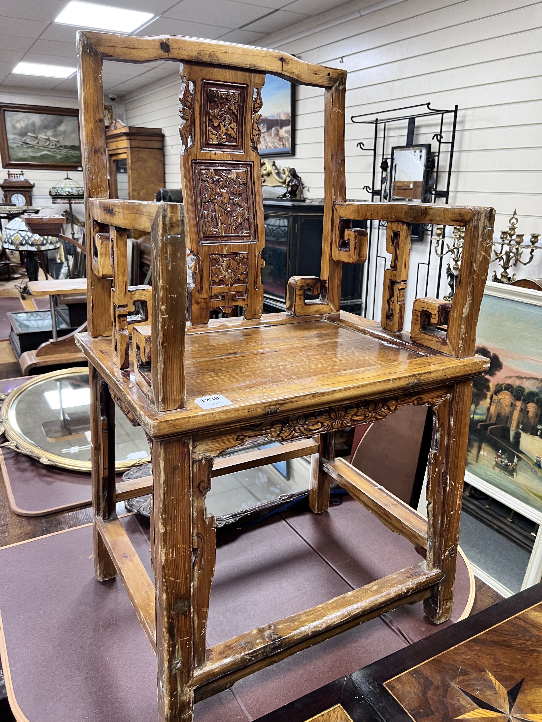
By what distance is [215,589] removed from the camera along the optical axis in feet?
4.58

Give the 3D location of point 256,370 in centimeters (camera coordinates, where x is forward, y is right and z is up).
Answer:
(102, -3, -2)

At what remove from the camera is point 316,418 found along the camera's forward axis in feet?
3.14

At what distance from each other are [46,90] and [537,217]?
7.70 meters

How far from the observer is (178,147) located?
651 centimetres

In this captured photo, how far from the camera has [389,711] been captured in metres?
0.80

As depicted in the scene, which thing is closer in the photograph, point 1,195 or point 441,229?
point 441,229

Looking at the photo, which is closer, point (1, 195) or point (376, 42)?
point (376, 42)

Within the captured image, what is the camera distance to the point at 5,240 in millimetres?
3492

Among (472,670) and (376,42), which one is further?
(376,42)

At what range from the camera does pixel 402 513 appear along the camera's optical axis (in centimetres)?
139

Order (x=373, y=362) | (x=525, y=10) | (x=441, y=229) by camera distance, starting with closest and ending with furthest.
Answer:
(x=373, y=362) → (x=525, y=10) → (x=441, y=229)

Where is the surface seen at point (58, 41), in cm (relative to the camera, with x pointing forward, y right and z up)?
(489, -195, 294)

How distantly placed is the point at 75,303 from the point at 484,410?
2.83 metres

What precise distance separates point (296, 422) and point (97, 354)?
445 millimetres

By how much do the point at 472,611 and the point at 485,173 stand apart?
206cm

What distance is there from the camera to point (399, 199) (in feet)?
10.1

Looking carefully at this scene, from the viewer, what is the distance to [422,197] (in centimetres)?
290

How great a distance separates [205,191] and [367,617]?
3.31ft

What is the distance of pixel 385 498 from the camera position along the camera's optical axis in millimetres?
1475

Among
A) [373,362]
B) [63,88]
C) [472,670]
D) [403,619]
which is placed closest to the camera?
[472,670]

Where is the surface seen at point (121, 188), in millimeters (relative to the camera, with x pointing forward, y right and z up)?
(8055, -2255, 2604)

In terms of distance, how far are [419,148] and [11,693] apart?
2.86 m
